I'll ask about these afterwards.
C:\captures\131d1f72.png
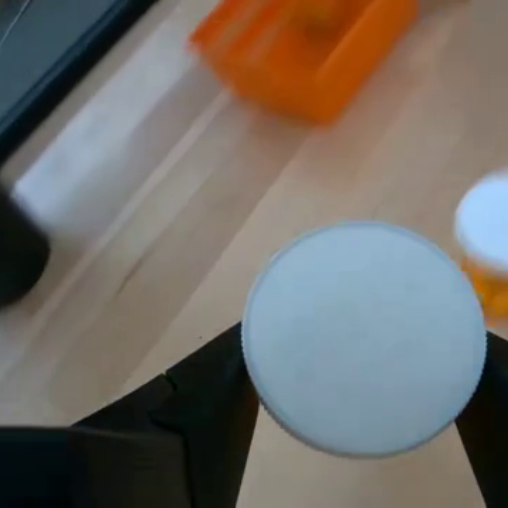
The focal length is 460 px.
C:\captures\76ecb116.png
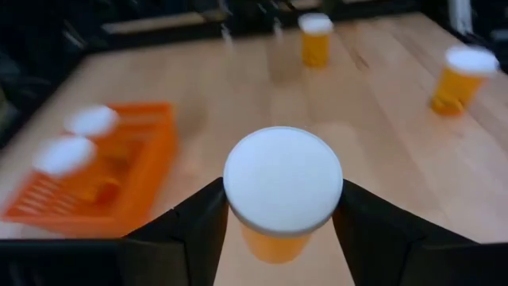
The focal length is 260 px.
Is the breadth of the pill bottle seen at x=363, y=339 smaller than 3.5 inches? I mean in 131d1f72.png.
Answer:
Yes
